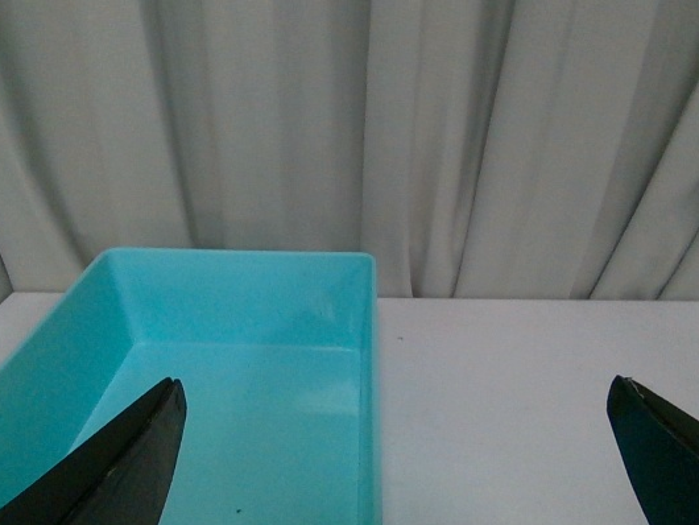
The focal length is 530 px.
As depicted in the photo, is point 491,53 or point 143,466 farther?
point 491,53

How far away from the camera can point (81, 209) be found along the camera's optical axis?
0.53 meters

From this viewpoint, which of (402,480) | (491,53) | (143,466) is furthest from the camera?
(491,53)

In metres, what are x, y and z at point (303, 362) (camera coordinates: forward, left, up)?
(0.484, 0.042, -0.092)

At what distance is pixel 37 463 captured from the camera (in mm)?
353

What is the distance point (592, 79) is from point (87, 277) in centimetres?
45.0

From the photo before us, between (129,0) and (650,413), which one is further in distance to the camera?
(129,0)

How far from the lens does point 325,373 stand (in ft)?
1.54

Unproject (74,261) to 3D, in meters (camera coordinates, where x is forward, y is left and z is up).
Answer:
(0.559, 0.296, 0.001)

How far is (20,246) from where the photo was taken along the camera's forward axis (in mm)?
548

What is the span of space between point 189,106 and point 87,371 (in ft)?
0.80

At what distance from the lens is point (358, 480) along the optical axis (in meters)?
0.38

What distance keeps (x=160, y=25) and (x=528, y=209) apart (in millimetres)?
369

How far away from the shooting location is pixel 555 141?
47.1cm

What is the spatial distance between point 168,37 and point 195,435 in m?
0.33

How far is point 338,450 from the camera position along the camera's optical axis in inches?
15.67

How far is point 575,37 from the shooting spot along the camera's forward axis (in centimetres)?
42.2
